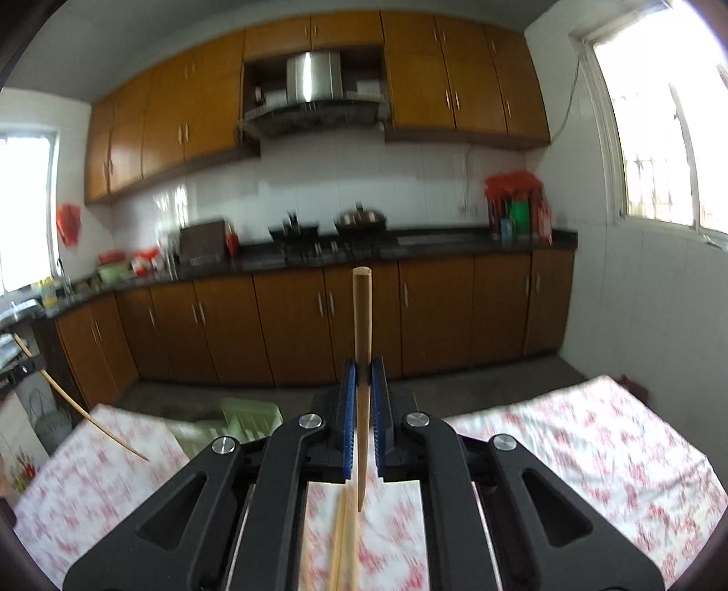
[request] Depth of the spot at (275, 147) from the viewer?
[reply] Around 5.5 feet.
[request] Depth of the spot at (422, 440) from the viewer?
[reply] Around 0.2 feet.
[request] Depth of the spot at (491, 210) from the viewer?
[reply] Around 5.7 feet.
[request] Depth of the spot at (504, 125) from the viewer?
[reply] Around 4.4 feet.
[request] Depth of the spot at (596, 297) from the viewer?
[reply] Around 4.0 feet.
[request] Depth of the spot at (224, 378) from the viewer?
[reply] Around 4.9 feet.
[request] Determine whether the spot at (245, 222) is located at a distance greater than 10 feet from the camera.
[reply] Nope.
